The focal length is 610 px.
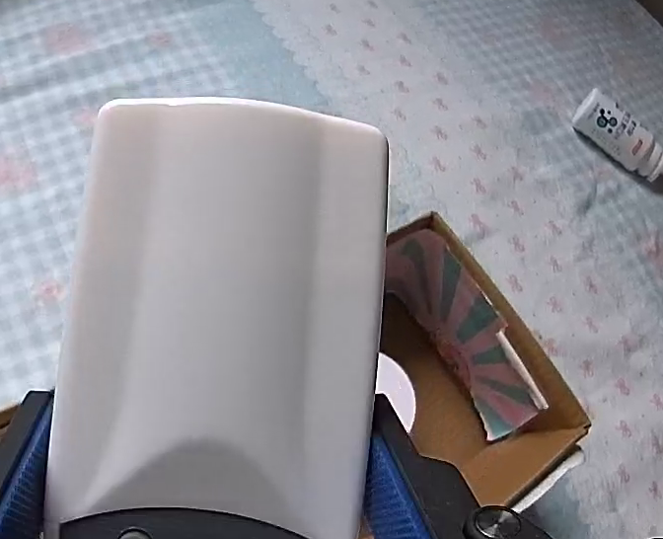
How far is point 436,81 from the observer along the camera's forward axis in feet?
1.928

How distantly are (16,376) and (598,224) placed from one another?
0.517 metres

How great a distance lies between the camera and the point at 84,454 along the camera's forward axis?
0.297 ft

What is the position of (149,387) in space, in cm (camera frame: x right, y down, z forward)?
(-3.0, 2.0, 9.6)

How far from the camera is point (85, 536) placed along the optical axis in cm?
8.7

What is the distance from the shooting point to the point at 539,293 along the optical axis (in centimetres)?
49.4

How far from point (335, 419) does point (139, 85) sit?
0.479 meters

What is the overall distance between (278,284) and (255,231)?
1.1 cm

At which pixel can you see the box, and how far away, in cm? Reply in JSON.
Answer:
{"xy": [525, 438], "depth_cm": 37.0}

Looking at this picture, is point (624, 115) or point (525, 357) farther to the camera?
point (624, 115)

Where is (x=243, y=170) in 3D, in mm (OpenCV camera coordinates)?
(-16, -18, 110)

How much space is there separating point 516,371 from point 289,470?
292 mm

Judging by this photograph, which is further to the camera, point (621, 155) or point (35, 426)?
point (621, 155)

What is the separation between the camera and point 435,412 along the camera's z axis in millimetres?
417

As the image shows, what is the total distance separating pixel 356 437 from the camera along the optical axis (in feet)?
0.336

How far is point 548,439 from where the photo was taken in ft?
1.136

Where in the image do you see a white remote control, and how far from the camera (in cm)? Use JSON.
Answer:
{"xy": [209, 359], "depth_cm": 9.9}

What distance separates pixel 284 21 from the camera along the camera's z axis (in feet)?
1.918

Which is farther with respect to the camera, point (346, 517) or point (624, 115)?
point (624, 115)
